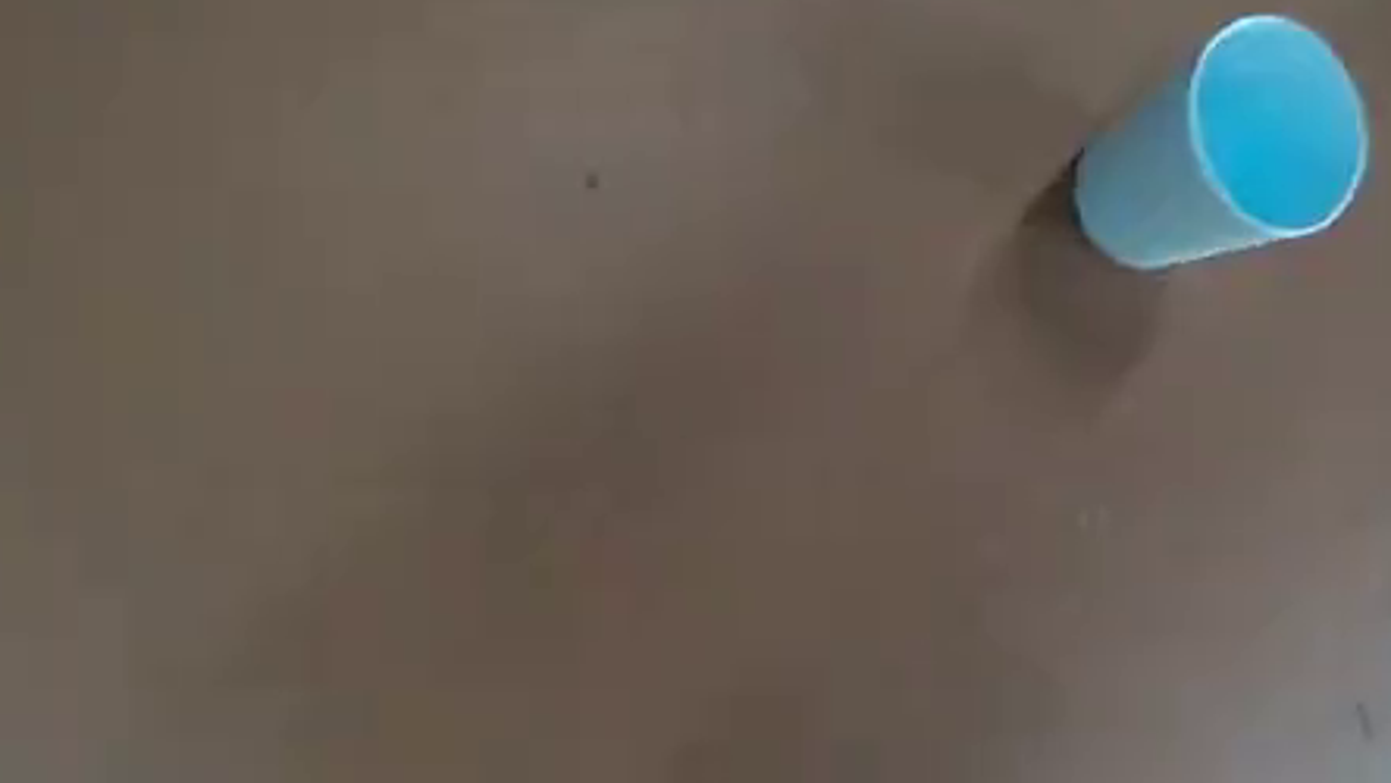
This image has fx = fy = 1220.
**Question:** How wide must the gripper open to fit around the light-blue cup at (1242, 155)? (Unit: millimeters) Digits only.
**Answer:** 68

